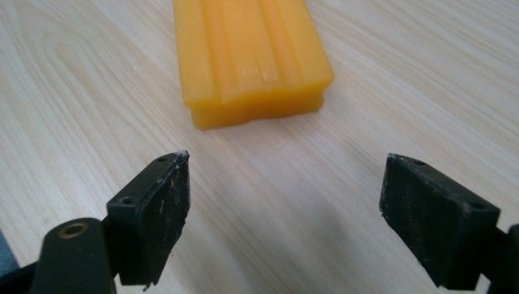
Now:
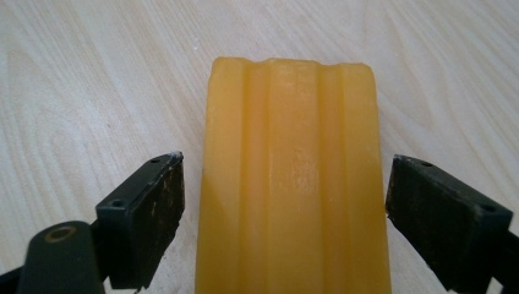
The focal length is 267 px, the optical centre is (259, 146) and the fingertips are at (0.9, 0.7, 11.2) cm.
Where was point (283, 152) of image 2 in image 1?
out of view
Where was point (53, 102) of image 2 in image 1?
[54, 28]
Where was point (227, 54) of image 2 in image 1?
out of view
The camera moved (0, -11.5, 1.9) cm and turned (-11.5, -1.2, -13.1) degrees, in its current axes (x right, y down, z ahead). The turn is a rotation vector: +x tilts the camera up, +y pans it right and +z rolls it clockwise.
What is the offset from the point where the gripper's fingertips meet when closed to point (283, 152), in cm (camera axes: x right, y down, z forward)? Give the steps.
In image 1: out of view, so can't triangulate
Depth by eye ≈ 10.5 cm
Right of the camera = (x - centre x) × depth / focal length = (283 - 259) × 10.5 / 267 = 0.9 cm
Down from the camera = (y - centre y) × depth / focal length = (152 - 146) × 10.5 / 267 = 0.2 cm
From the fingertips = (right, down, depth) - fingertips = (0.9, 0.2, 10.5) - (0.9, 0.7, 11.2) = (0.0, -0.5, -0.7) cm
Between the fingers? yes
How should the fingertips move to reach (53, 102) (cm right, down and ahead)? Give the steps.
In image 1: (54, 28)
Lens distortion: small
With the camera's turn undone = (54, 28) rotated by (11.5, 1.2, 13.1) degrees = (77, -91)
Shift in y = -91 - 102 = -193 px
Pixels from centre = -91 - 146 = -237 px
Depth = (focal length × move down - pixels from centre × move ahead) / shift = (267 × (-11.5) - (-237) × 1.9) / (-193) = (-3070.5 - (-450.3)) / (-193) = -2620.2 / (-193) = 13.6 cm
Right of the camera = (x - centre x) × depth / focal length = (53 - 259) × 13.6 / 267 = -10.5 cm
Down from the camera = (y - centre y) × depth / focal length = (102 - 146) × 13.6 / 267 = -2.2 cm
From the fingertips = (right, down, depth) - fingertips = (-10.5, -2.2, 13.6) - (0.9, 0.7, 11.2) = (-11.4, -2.9, 2.4) cm
Between the fingers? no
